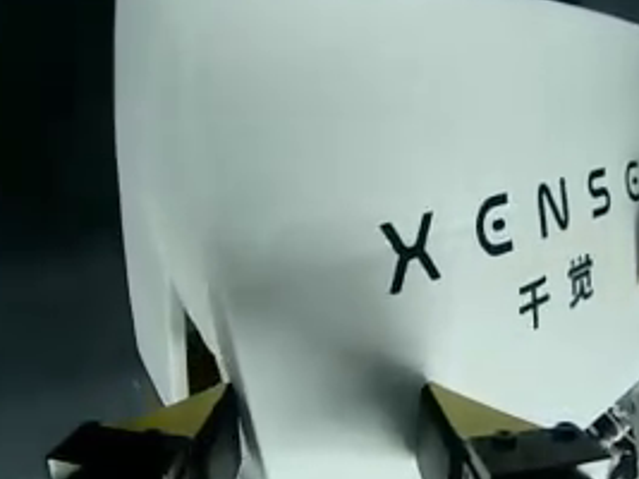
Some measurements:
### Could you estimate how far the lid at column 381, row 223 is from the camera?
Measured from the camera, the lid at column 381, row 223 is 0.109 m away.

### Any idea how far point column 228, row 32 is from point column 369, row 20?
The real-world distance between point column 228, row 32 and point column 369, row 20 is approximately 0.033 m.

### Is it point column 5, row 473 or point column 369, row 20 that's closer to the camera?
Between point column 5, row 473 and point column 369, row 20, the one closer to the camera is point column 369, row 20.

### Say which is nearer to the lens: point column 228, row 32 or point column 89, row 108.
Comparing point column 228, row 32 and point column 89, row 108, the smaller distance from the camera belongs to point column 228, row 32.

### Is it point column 207, row 267 or point column 37, row 468 that's closer to the camera?
Of point column 207, row 267 and point column 37, row 468, the one in front from the camera's view is point column 207, row 267.

### What's the as-the-crow-flies distance from point column 207, row 267 to the lid at column 381, row 223?
The actual distance between point column 207, row 267 and the lid at column 381, row 223 is close to 0.039 m.

### how far away is point column 238, row 374 from the camera in this shot
The estimated depth of point column 238, row 374 from the camera is 0.098 m.

